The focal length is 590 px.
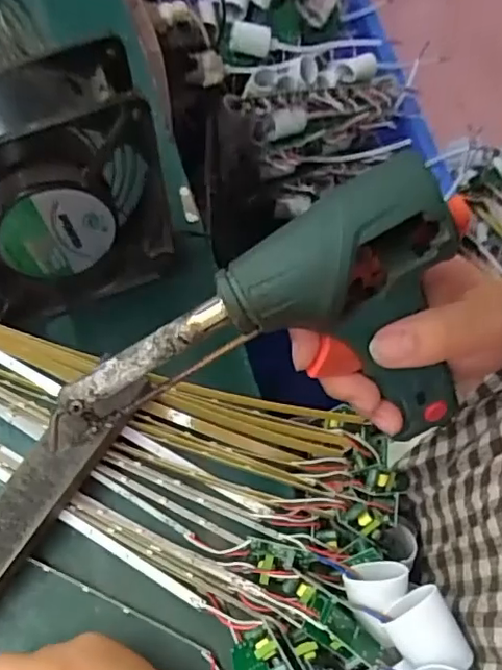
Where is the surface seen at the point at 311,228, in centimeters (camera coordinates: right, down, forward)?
(2.2, -3.3, 24.8)

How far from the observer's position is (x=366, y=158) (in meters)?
0.88

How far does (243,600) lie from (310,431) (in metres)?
0.11

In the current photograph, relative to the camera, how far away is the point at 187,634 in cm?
28.3

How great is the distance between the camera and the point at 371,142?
89.3cm

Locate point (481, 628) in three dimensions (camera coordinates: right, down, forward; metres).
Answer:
(0.117, 0.148, 0.274)

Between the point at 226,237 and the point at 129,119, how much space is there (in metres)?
0.58

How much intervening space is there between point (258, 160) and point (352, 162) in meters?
0.13

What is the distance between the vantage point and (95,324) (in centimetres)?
38.9

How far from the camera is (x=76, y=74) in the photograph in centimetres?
31.5

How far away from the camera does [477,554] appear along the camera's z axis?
29.9cm

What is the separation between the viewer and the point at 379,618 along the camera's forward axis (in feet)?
0.89

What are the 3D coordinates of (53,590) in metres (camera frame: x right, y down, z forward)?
(-0.109, 0.138, 0.293)

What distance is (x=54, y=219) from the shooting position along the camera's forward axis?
325mm

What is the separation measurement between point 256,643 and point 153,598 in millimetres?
65

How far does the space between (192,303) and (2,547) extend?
19.4cm

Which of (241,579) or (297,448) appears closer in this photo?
(241,579)

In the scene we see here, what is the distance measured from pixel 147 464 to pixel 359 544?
0.13 m

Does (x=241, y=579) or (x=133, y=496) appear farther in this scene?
(x=133, y=496)

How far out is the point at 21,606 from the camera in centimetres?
28.8
